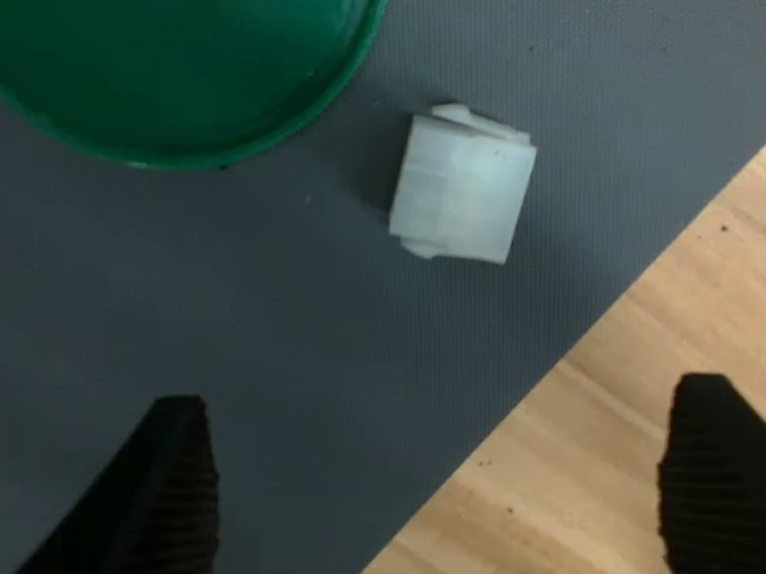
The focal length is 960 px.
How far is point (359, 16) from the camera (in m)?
0.189
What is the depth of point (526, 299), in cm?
20.7
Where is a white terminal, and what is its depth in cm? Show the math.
Location: (469, 164)
Endpoints: (446, 254), (479, 117)
Apparent span = √((479 - 446)² + (254 - 117)²) = 141 px
Actual span ≈ 2.8 cm
Distance = focal length × actual span / apparent span = 960 × 2.8 / 141 = 19.1 cm
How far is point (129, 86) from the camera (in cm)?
19.3
